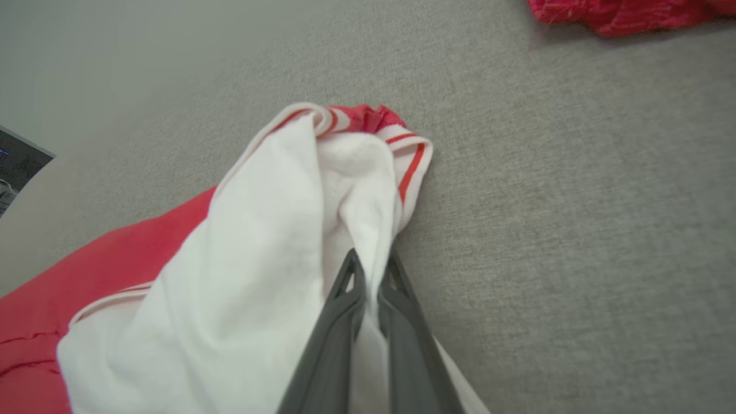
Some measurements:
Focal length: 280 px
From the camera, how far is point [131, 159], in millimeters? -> Looks like 259 millimeters.
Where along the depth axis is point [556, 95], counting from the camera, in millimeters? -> The depth is 118 millimeters.
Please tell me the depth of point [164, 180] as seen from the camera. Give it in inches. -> Estimated at 8.1 inches.
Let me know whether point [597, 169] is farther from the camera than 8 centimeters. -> yes
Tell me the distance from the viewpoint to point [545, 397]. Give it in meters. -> Depth: 0.079 meters.
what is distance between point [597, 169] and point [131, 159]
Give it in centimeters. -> They're about 34.3 centimeters apart.
